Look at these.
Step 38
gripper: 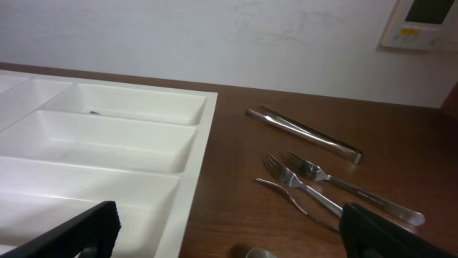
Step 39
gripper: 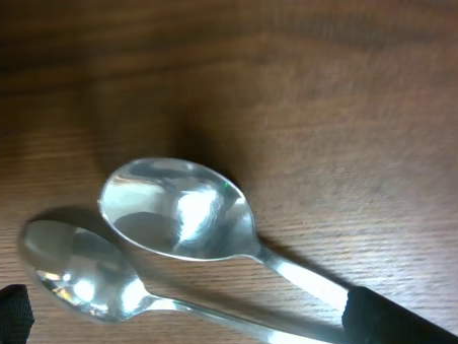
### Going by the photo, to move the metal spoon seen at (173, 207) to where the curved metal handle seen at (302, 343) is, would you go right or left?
right

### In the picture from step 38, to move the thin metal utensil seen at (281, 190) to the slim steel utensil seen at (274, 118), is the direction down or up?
up

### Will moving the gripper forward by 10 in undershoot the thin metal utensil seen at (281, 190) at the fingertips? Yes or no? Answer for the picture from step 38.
no

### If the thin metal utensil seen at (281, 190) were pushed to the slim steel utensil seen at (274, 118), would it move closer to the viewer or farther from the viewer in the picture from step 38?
farther

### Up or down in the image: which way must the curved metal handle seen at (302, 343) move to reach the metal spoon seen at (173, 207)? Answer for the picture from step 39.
up

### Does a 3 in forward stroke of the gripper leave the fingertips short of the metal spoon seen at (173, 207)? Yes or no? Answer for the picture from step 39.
no

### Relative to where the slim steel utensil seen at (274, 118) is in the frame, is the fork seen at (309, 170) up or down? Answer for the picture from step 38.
down

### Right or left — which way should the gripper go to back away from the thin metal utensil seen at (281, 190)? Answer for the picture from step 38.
left

